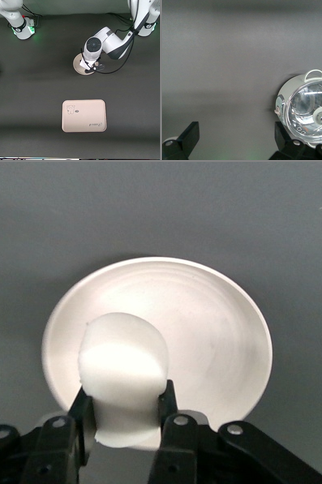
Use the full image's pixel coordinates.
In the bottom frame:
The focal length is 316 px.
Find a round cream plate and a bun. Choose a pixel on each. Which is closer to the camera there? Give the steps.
Round cream plate: pixel (210, 330), depth ≈ 28.2 cm
Bun: pixel (122, 358), depth ≈ 13.9 cm
Comparison: 13.9 < 28.2
Answer: bun
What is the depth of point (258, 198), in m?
0.25
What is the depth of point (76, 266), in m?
0.27
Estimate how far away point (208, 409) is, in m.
0.31
